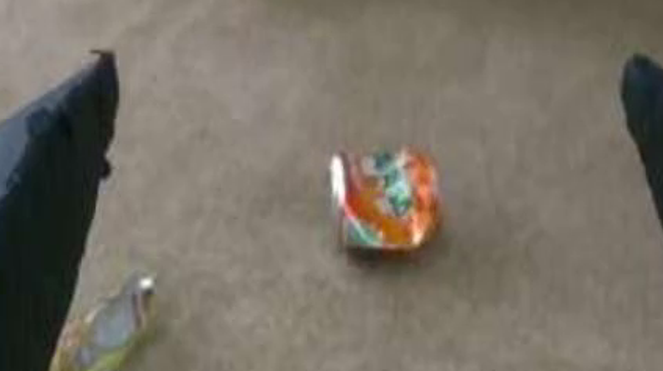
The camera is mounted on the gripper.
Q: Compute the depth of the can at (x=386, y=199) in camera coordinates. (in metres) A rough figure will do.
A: It's about 0.68 metres away.
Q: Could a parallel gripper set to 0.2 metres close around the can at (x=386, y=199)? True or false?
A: True
